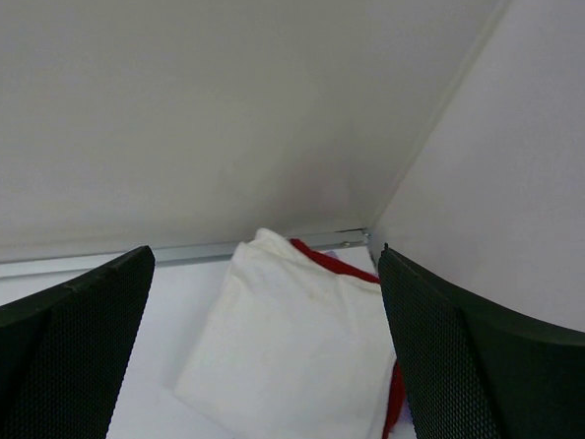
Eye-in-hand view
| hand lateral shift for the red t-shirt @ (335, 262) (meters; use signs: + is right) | 0.082 |
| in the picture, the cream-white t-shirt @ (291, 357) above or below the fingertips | below |
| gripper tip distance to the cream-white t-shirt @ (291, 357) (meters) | 0.316 |
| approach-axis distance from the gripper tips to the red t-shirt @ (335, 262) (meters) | 0.208 |
